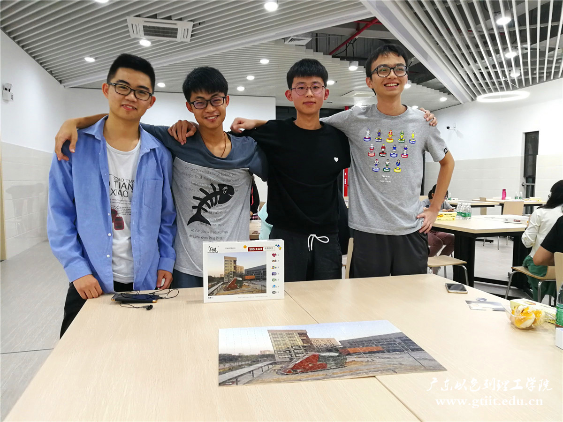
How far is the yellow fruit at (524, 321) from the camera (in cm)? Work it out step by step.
Endpoints: (514, 318), (535, 318)
Physical size ≈ 6.2 cm
Apparent size = 535 - 514 = 21 px
Focal length ≈ 440 px
Depth = focal length × physical size / apparent size = 440 × 6.2 / 21 = 129.9 cm
